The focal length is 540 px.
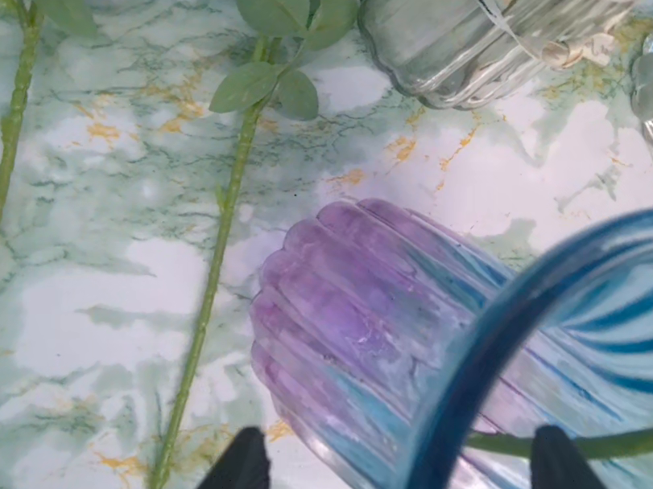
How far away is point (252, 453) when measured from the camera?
9.6 centimetres

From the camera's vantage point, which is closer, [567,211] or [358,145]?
[358,145]

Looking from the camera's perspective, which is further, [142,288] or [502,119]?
[502,119]

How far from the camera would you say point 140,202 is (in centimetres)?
27.0

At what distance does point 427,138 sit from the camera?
298 millimetres

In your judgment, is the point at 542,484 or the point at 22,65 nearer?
the point at 542,484

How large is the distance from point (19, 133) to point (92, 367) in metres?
0.10

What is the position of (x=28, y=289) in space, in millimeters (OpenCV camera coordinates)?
(-130, 15, 263)

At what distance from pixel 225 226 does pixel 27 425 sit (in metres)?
0.11

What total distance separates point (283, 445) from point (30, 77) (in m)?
0.20

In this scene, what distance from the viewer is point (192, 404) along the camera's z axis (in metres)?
0.28

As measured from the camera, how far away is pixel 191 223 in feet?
0.90

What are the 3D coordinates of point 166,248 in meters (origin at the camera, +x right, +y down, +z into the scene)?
(-0.074, -0.001, 0.274)

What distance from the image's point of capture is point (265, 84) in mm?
250

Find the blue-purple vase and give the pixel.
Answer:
(345, 298)

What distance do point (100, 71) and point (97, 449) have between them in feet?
0.53

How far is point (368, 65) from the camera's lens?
0.29 m

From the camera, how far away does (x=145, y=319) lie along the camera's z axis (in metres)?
0.27
